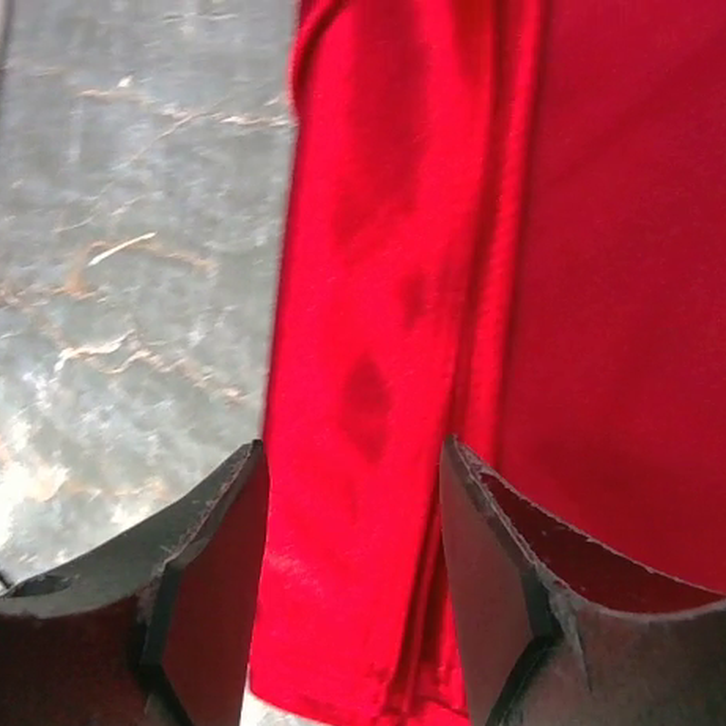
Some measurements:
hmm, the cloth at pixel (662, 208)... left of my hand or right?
Confirmed: right.

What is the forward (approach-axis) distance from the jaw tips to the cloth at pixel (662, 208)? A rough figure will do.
Around 49 mm forward.

